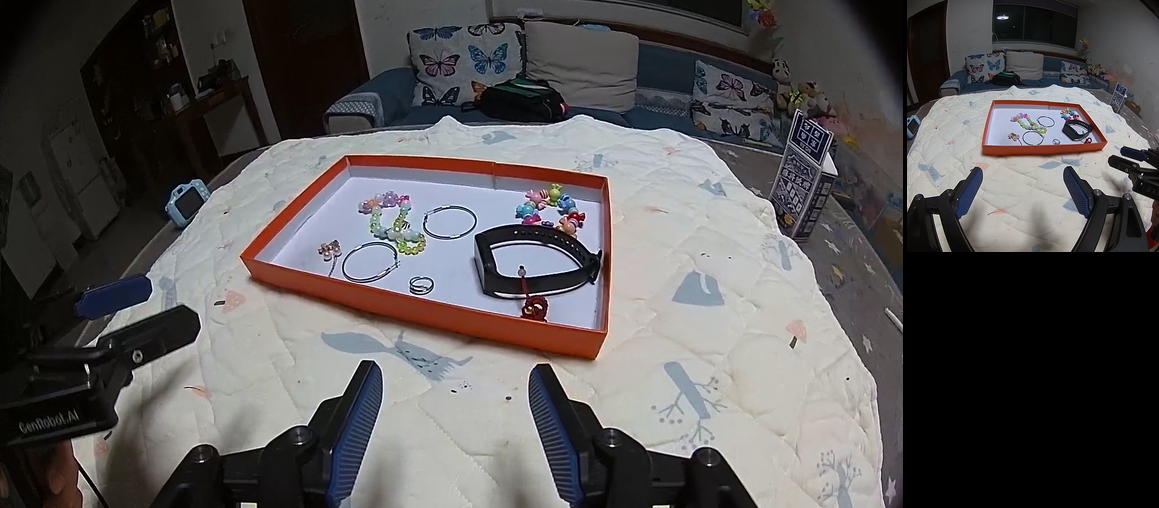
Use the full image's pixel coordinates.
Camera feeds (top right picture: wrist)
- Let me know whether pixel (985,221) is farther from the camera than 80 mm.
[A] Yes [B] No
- A
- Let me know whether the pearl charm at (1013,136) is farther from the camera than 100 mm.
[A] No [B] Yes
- B
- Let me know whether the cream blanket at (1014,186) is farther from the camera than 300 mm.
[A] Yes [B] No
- B
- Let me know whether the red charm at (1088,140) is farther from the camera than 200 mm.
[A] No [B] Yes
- B
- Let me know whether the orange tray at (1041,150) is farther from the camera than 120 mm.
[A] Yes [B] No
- A
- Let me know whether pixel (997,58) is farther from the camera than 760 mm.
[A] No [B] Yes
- B
